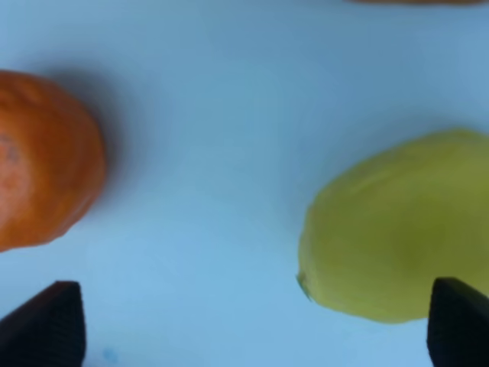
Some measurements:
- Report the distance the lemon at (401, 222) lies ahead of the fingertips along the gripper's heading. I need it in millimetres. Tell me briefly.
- The approach-axis offset between the TCP and the lemon at (401, 222) is 28 millimetres.
